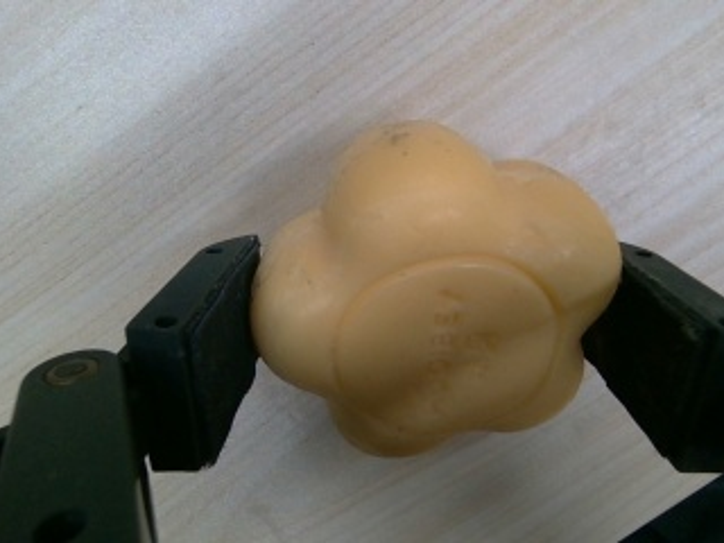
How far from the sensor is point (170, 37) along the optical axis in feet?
0.357

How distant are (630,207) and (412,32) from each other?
2.65 inches

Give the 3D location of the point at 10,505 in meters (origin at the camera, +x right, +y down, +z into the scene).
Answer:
(-0.035, 0.023, 0.050)

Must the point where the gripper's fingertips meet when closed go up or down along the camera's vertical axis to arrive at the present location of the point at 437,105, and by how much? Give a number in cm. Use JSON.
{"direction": "up", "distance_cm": 4.5}

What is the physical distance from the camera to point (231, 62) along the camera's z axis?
0.361 feet

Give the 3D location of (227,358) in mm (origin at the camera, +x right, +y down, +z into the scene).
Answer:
(-22, 14, 80)

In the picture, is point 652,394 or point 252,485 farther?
point 252,485

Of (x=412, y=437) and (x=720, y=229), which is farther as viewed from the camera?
(x=720, y=229)

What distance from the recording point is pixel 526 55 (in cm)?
11.1

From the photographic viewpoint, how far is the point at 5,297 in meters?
0.119

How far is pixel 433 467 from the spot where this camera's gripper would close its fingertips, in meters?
0.049

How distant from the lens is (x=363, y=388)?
7.9 centimetres

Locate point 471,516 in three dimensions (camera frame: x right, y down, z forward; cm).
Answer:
(3.0, 6.7, 13.2)

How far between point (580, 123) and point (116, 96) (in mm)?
107

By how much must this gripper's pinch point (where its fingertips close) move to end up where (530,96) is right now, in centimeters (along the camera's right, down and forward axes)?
(2.3, -4.8, 0.1)

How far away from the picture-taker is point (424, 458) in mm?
128

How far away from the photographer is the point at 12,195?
115 mm

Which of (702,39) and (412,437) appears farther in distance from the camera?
(702,39)

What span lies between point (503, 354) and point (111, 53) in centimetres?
10.4

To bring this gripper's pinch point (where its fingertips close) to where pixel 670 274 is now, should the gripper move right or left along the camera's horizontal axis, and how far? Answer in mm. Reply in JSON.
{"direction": "right", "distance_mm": 36}

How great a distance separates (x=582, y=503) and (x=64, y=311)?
0.143 m

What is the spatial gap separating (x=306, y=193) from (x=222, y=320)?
1.81 inches

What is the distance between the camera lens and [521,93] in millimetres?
112

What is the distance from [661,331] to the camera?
0.075 m

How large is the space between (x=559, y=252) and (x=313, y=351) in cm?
4.2
